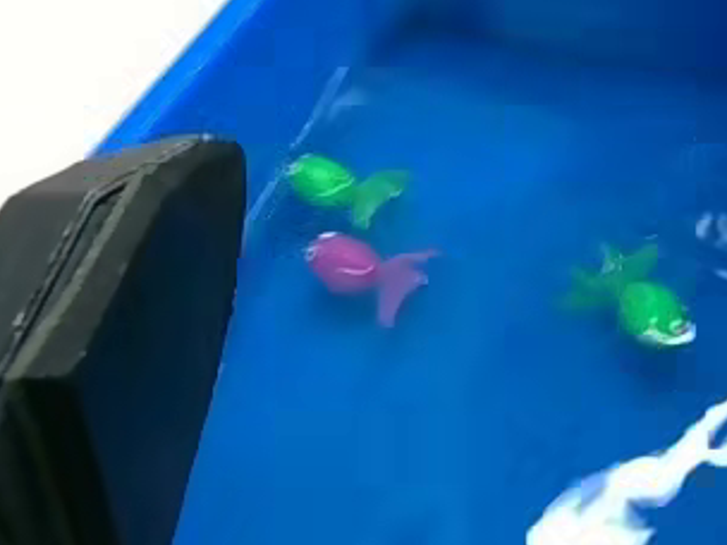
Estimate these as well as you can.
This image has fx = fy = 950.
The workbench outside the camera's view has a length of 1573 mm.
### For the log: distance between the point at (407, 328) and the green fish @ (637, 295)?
about 6.2cm

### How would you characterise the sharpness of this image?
Somewhat blurry and low in detail

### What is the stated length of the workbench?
The stated length of the workbench is 1573 mm.

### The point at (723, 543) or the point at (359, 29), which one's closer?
the point at (723, 543)

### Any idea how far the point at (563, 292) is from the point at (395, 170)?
about 7.1cm

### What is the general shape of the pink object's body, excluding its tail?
Rounded oval

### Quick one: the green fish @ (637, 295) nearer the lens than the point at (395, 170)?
yes

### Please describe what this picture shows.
The picture shows two green toy fish and one pink toy fish in water inside a blue container, with a dark gripper part visible at the left.

